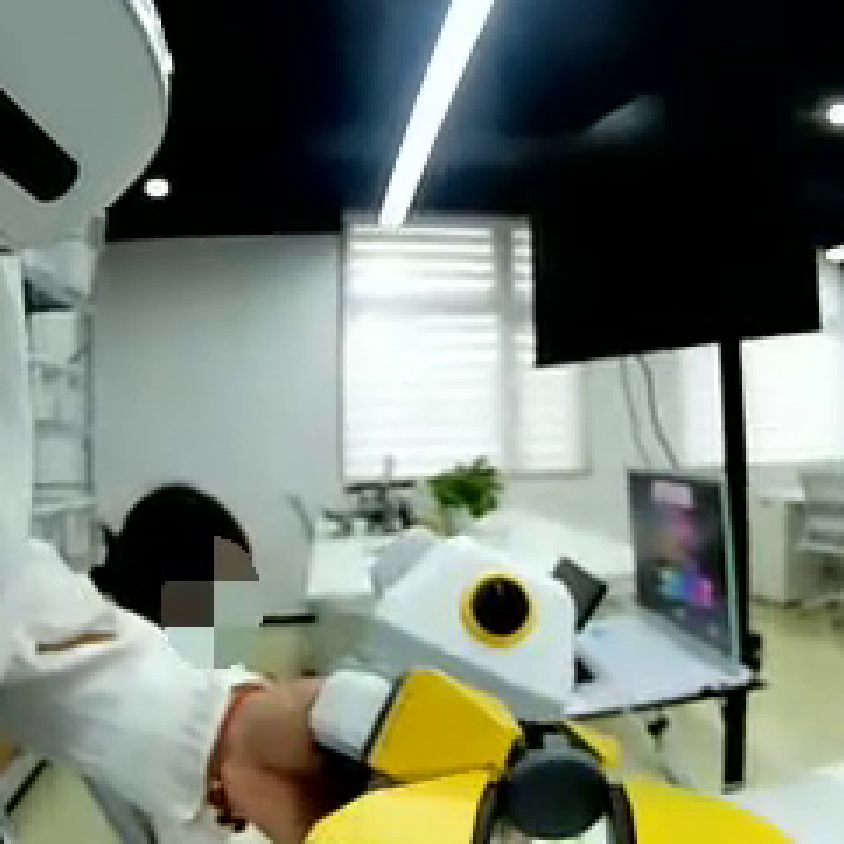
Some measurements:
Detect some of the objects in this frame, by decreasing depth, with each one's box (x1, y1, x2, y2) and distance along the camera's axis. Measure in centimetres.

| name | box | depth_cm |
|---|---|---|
| green potted plant | [427, 459, 504, 532] | 318.7 |
| laptop | [567, 469, 742, 718] | 99.2 |
| black monitor | [532, 140, 823, 368] | 97.6 |
| black monitor | [627, 469, 739, 665] | 97.4 |

